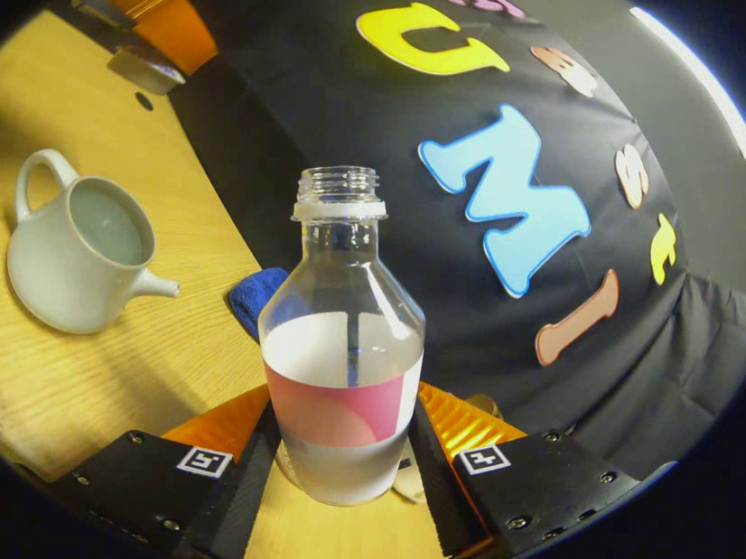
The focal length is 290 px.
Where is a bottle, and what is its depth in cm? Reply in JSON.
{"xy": [341, 318], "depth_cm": 8.6}
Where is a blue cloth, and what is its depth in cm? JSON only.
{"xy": [249, 295], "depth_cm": 31.6}
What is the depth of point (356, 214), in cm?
9.1
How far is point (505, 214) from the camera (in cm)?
42.8
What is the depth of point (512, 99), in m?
0.414
